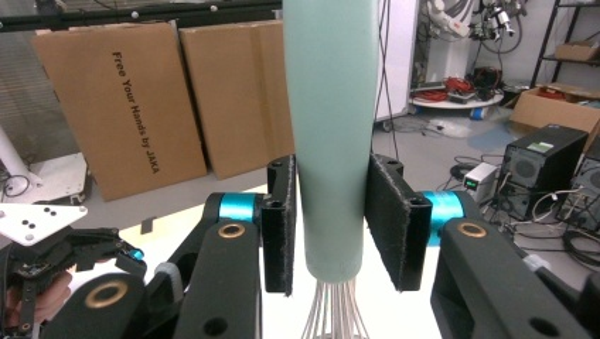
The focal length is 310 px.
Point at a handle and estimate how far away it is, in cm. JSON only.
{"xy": [333, 141], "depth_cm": 8.6}
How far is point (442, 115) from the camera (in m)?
2.699
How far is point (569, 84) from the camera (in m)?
2.420
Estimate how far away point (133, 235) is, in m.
0.590
